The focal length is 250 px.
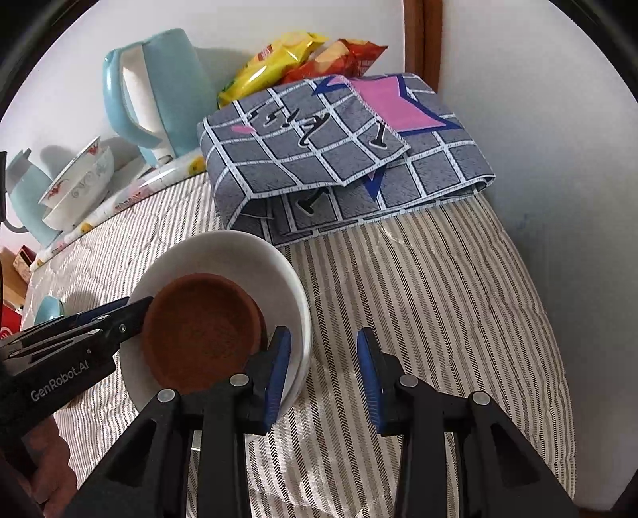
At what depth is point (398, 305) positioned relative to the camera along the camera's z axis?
165 millimetres

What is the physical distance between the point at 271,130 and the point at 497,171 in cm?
33.4

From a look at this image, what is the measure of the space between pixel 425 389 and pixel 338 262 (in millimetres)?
127

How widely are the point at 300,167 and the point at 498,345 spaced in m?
0.208

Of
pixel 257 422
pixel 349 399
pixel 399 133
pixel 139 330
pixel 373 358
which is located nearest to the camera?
pixel 257 422

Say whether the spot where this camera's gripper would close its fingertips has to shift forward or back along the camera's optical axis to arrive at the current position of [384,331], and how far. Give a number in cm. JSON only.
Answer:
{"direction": "forward", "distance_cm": 2.9}

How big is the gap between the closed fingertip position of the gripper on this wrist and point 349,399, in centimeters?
4.7

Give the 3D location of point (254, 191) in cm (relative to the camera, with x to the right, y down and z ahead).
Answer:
(-4.5, -5.3, 15.1)

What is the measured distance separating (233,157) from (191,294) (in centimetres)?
11.1

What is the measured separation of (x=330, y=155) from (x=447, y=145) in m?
0.111

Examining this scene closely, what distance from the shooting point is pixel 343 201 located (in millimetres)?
204

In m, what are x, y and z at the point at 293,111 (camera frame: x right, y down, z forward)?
(-0.030, -0.160, 0.207)

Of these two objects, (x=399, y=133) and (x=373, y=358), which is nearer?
(x=373, y=358)

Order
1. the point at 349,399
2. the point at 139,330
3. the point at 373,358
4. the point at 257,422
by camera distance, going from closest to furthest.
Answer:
the point at 257,422 → the point at 373,358 → the point at 139,330 → the point at 349,399

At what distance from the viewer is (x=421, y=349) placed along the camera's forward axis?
149 mm

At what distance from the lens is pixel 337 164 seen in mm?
197

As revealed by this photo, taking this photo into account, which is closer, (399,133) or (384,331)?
(384,331)

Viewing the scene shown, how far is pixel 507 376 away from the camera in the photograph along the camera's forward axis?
129 mm

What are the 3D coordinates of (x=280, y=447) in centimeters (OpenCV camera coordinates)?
(-2.8, 11.3, 12.6)

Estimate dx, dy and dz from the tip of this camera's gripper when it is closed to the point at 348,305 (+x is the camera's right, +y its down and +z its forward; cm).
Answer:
(1.6, -1.3, 4.0)

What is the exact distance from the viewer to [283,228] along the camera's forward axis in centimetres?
19.4

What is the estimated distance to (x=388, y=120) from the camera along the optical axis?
0.198 m

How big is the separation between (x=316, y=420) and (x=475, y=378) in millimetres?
110

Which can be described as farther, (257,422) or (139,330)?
(139,330)

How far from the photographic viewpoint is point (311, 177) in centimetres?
18.1

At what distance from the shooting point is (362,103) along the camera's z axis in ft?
0.648

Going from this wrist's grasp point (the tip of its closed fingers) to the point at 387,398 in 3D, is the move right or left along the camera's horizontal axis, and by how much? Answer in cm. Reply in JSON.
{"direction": "right", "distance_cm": 2.0}
